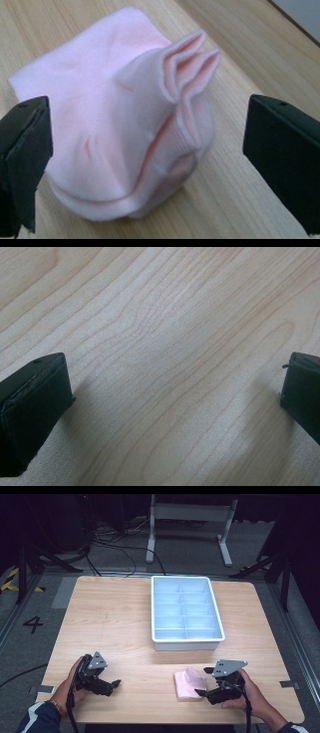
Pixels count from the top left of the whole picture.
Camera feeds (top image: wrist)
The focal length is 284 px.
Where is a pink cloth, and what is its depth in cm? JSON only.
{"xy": [121, 112], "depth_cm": 12.2}
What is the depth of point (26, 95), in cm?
13.5
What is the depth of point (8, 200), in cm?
6.4
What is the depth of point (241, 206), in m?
0.129
